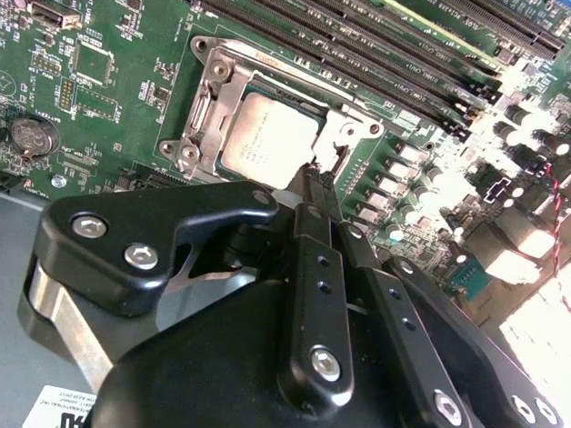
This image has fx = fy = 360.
Prompt: What's the distance from my viewpoint to the surface at (26, 196) in centimetres?
Response: Approximately 20.7 cm.

Prompt: Estimate depth: the surface at (145, 291). (in centimetres)
Response: Approximately 6.8 cm.

Prompt: How far away from the viewer does the surface at (113, 96) sit in centimetres?
Response: Approximately 17.9 cm.

Prompt: What's the straight distance from the surface at (133, 172) over to the surface at (532, 183) in centimetres?
Response: Approximately 22.3 cm.

Prompt: Give me the range from the camera to the surface at (133, 172). (in centimetres)
Response: Approximately 19.6 cm.

Prompt: Find the depth of the surface at (205, 178). (in centimetres)
Response: Approximately 20.0 cm.

Prompt: Kindly provide the distance between the surface at (113, 96) and the surface at (145, 291). (in centimetres)
Response: Approximately 14.6 cm.

